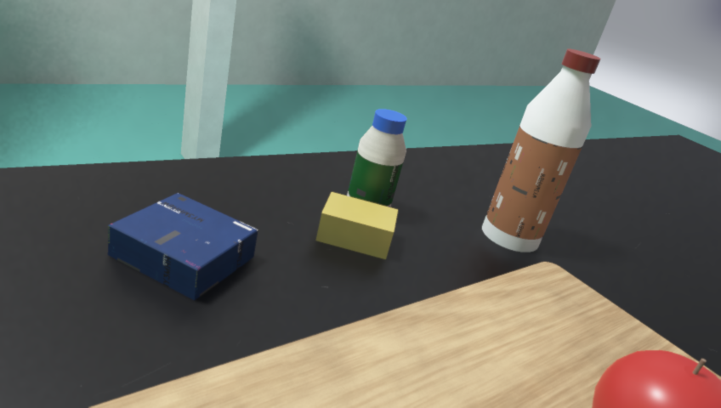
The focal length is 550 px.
distance camera to the block located at (357, 225) - 47.4 centimetres
nearer of the box located at (182, 244) and the bottle located at (379, 159) - the box
point-to-point distance the bottle located at (379, 159)–the block located at (357, 225) - 7.3 centimetres
